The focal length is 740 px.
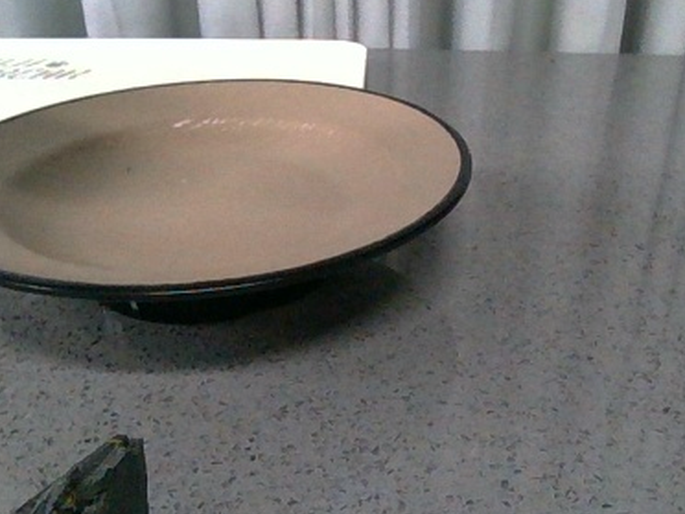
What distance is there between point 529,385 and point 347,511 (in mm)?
83

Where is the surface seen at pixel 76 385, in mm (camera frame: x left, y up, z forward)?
(91, -44, 252)

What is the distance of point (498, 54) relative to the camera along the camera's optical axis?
26.74 inches

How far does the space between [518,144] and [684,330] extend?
216 mm

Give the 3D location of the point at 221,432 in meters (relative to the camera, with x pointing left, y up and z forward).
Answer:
(0.038, -0.055, 0.230)

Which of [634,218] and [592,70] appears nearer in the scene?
[634,218]

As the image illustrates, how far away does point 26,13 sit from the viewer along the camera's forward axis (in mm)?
742

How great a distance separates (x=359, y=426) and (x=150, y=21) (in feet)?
1.971

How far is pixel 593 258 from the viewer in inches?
12.99

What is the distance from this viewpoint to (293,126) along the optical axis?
1.266ft

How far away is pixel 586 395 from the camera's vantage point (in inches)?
9.56

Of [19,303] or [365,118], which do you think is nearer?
[19,303]

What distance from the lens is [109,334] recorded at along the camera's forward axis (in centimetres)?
28.1

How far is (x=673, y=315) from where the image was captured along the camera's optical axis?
28.6 centimetres

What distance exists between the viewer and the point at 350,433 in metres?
0.228

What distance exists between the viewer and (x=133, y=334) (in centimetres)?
28.0

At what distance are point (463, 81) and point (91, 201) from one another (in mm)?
354

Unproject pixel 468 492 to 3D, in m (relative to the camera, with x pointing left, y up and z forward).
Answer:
(-0.036, -0.067, 0.205)

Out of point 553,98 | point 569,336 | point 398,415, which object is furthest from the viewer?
point 553,98

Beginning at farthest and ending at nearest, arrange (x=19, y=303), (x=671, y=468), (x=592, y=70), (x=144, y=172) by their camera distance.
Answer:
1. (x=592, y=70)
2. (x=144, y=172)
3. (x=19, y=303)
4. (x=671, y=468)

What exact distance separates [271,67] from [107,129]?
27.4cm

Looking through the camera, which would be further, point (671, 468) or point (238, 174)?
point (238, 174)

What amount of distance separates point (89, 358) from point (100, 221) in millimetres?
87
